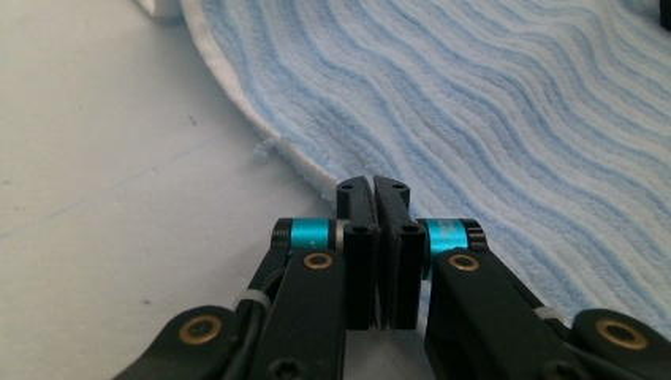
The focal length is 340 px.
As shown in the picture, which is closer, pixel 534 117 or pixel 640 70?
pixel 534 117

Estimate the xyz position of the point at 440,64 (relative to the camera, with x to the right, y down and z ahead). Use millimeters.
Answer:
(48, -58, 158)

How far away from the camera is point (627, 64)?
17.7cm

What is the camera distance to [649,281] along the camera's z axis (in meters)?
0.116

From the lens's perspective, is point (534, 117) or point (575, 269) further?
point (534, 117)

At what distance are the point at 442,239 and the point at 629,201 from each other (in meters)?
0.104

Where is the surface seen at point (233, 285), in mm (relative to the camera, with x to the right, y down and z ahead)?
(-30, 28, 101)

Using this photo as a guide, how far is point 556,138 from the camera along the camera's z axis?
0.145 meters

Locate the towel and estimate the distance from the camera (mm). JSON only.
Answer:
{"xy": [489, 102], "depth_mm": 146}

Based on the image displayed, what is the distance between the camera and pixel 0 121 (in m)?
0.120

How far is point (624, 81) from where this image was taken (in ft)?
0.557

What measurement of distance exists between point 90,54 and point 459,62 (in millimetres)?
160

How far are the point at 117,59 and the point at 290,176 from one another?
9.1cm

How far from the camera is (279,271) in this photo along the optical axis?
0.074 m

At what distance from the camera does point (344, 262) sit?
0.071 metres

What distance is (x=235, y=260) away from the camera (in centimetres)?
10.5

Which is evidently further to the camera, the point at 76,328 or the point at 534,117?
the point at 534,117

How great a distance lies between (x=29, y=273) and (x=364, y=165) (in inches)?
4.14
